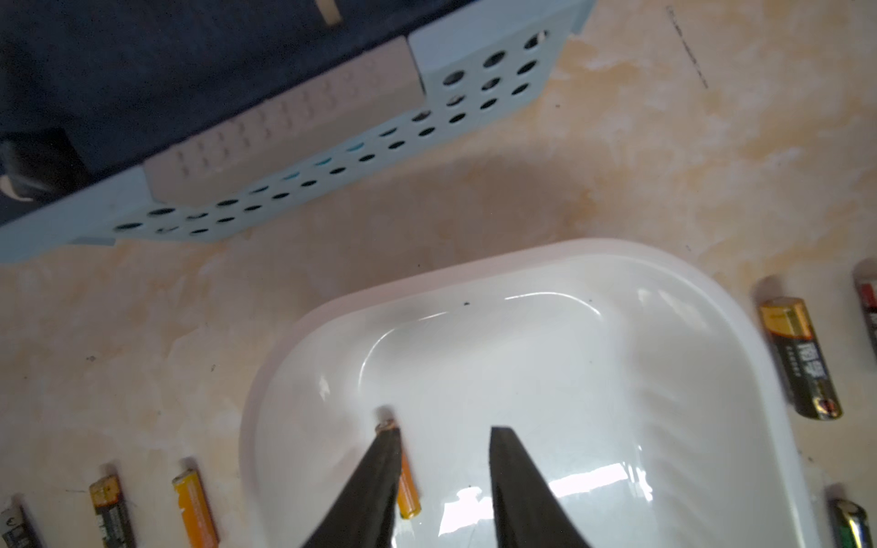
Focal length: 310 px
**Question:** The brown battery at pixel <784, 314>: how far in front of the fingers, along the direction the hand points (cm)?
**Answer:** 5.2 centimeters.

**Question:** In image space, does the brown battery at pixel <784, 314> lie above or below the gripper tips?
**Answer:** The brown battery at pixel <784, 314> appears above the gripper tips in the image.

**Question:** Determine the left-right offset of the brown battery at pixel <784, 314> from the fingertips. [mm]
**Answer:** 153 millimeters right, approximately.

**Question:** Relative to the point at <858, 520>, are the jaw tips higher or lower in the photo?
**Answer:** In the photo, the jaw tips appear higher than the point at <858, 520>.

